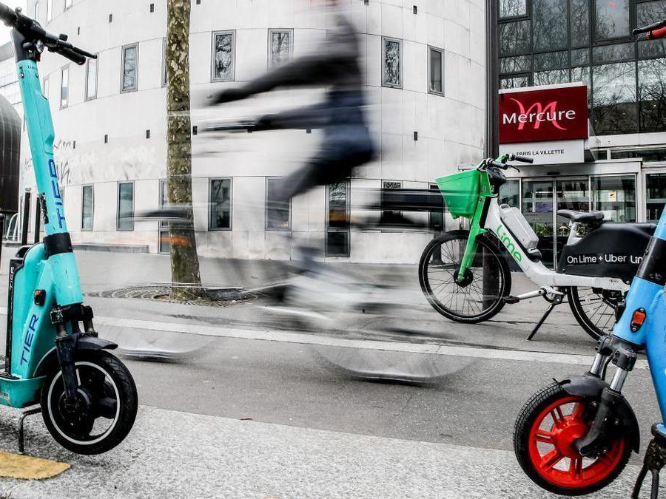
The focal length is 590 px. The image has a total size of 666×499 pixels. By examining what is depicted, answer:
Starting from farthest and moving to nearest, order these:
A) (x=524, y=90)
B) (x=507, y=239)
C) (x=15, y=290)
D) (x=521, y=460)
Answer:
(x=524, y=90), (x=507, y=239), (x=15, y=290), (x=521, y=460)

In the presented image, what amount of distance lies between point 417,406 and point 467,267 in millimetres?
2193

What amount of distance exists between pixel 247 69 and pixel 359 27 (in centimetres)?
58

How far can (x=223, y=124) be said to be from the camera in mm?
2997

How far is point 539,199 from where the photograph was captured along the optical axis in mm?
14579

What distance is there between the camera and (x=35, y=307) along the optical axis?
7.79ft

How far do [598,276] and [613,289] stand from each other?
0.48 feet

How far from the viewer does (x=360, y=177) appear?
2905 mm

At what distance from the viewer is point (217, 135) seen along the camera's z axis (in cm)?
304

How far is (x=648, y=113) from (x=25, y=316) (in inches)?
678

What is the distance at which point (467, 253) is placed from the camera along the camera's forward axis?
5.27m

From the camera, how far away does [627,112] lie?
1647 centimetres

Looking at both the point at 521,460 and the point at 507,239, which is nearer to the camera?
the point at 521,460

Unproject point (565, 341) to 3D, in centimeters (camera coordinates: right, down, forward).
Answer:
(204, 81, 518)

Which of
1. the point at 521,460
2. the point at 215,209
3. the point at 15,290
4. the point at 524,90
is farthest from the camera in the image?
the point at 524,90

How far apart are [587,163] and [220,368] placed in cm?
1246

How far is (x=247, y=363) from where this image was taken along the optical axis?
4.26m

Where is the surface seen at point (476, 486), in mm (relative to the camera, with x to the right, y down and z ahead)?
(501, 824, 2052)

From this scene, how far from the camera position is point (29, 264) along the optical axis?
7.98 ft

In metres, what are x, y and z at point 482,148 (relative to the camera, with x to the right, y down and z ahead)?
(1.32, -0.90, 5.24)

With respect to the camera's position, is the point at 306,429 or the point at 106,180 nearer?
the point at 306,429

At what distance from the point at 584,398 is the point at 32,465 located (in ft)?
6.35

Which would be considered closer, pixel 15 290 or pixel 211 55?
pixel 15 290
